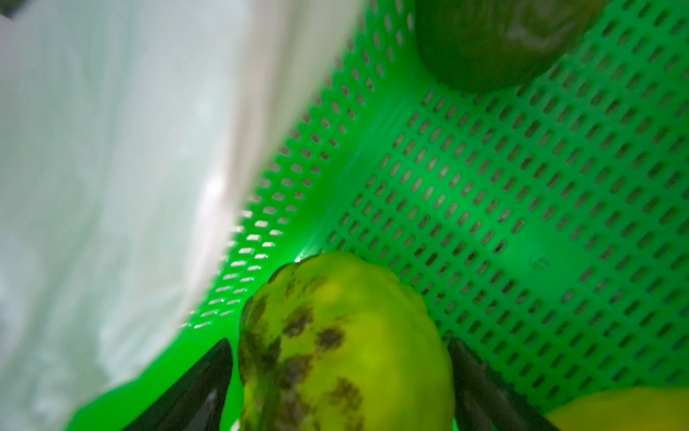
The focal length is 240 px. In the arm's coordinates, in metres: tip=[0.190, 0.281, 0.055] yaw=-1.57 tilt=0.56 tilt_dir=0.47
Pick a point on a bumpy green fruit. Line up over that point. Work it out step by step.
Bumpy green fruit: pixel (346, 328)
Spot straight below the gripper: (336, 351)
Offset right in the picture ≈ 0.010 m
Offset up in the picture ≈ 0.019 m
Picture right, in the arm's axes = (cos(yaw), sin(yaw)) = (cos(-1.57), sin(-1.57)) = (0.001, -1.000)
Picture up, in the arm's axes = (-sin(yaw), cos(yaw)) = (1.000, 0.001)
Move = offset right · picture right + offset up · picture up = 0.010 · (0.001, -1.000) + 0.019 · (1.000, 0.001) = (0.019, -0.010) m
Target = tip + move = (0.190, 0.281) + (0.019, -0.010) = (0.209, 0.271) m
Distance to move = √(0.019² + (-0.010)²) = 0.021 m
Lined up already (within 0.02 m)? 0.021 ≥ 0.02, so no
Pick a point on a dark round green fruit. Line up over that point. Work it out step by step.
Dark round green fruit: pixel (495, 40)
Spot straight below the gripper: (336, 351)
Offset right in the picture ≈ 0.056 m
Offset up in the picture ≈ 0.103 m
Picture right, in the arm's axes = (cos(yaw), sin(yaw)) = (cos(-1.57), sin(-1.57)) = (0.001, -1.000)
Picture up, in the arm's axes = (-sin(yaw), cos(yaw)) = (1.000, 0.001)
Move = offset right · picture right + offset up · picture up = 0.056 · (0.001, -1.000) + 0.103 · (1.000, 0.001) = (0.103, -0.056) m
Target = tip + move = (0.190, 0.281) + (0.103, -0.056) = (0.293, 0.225) m
Distance to move = √(0.103² + (-0.056)²) = 0.117 m
Lined up already (within 0.02 m)? 0.117 ≥ 0.02, so no
